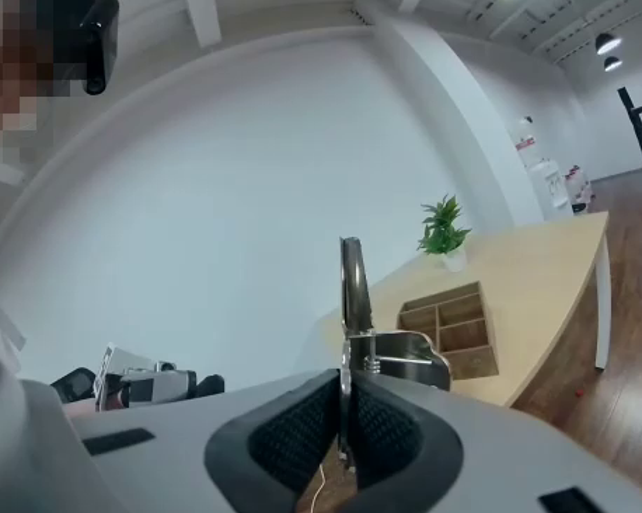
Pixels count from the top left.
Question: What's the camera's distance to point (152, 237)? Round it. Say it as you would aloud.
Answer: One hundred six centimetres

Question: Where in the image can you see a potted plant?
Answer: (443, 230)

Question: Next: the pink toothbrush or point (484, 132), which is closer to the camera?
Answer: Not in the image

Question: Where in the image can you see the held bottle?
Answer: Not in this picture

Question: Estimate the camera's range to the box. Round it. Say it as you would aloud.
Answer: Thirty-three centimetres

